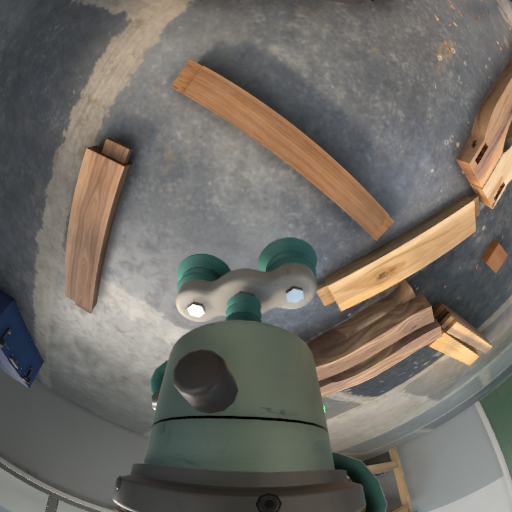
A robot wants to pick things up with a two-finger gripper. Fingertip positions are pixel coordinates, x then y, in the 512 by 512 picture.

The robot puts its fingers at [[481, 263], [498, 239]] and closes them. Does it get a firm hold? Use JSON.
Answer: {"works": true}

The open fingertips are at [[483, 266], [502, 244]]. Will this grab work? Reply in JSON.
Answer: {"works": true}

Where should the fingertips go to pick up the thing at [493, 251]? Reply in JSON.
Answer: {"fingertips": [[485, 267], [501, 242]]}

